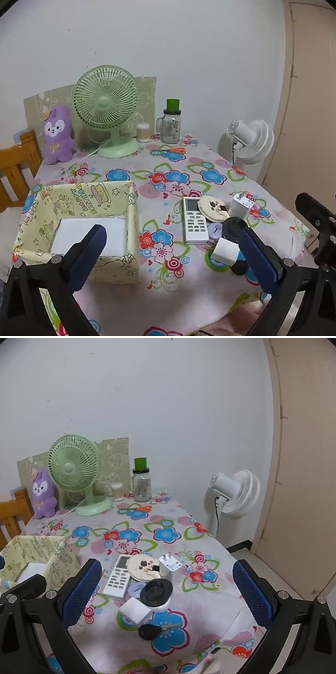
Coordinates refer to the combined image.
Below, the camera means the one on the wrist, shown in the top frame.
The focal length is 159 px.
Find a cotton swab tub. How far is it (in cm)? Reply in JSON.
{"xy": [143, 132], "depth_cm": 64.7}
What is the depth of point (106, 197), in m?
0.279
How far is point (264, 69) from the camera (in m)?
0.761
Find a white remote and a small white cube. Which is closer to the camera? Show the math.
White remote: at (194, 219), depth ≈ 31.1 cm
Small white cube: at (225, 252), depth ≈ 24.6 cm
Compare the depths: 24.6 < 31.1
Closer to the camera: small white cube
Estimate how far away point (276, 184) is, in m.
1.221
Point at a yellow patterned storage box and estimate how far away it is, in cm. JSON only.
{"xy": [108, 207], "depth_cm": 29.1}
